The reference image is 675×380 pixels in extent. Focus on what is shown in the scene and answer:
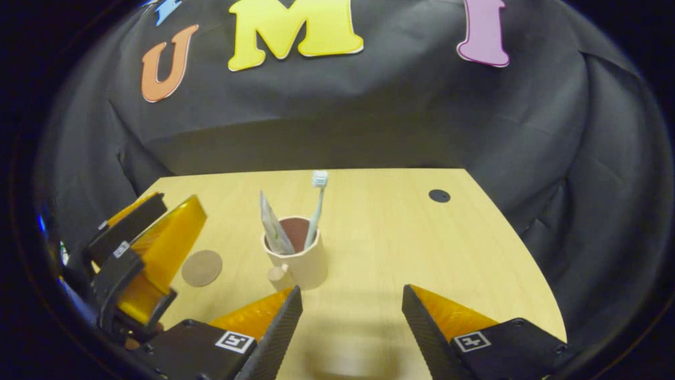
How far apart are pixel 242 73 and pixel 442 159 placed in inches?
22.25

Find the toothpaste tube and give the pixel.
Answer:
[274,229]

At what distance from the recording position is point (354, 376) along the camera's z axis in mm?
153

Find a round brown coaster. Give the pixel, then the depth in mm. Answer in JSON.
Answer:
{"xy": [202, 267], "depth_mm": 304}

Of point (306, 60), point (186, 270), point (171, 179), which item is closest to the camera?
point (186, 270)

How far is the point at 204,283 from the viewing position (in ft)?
0.901

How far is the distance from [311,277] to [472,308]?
0.734ft

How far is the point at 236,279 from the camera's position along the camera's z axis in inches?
11.21

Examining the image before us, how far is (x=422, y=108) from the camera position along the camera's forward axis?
17.71 inches

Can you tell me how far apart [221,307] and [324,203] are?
30.0cm

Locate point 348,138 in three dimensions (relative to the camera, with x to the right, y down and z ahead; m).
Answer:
(0.027, -0.143, 0.520)

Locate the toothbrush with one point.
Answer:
(314, 225)

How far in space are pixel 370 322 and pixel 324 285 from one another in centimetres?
8.8

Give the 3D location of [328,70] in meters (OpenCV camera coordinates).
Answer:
(-0.022, -0.296, 0.413)

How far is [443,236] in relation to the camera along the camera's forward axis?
0.341 meters

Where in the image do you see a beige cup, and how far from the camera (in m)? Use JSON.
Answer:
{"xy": [306, 268], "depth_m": 0.236}

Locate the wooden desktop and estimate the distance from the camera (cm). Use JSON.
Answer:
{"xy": [393, 231], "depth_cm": 36.4}

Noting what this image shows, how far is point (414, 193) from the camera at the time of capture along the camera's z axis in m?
0.462

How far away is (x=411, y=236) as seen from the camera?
34.9 centimetres

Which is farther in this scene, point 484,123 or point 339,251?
point 484,123

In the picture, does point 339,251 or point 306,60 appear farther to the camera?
point 306,60

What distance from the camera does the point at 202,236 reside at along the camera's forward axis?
374 mm
